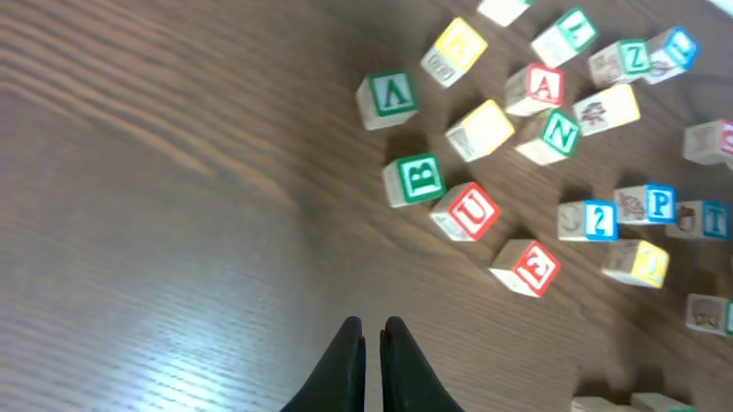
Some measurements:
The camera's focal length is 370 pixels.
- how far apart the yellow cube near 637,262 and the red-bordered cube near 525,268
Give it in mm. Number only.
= 102
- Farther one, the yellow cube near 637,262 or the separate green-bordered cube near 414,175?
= yellow cube
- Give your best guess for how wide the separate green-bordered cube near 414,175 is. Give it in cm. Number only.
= 3.8
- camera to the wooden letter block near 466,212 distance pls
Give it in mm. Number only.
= 253
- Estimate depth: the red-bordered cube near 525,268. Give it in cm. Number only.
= 26.1
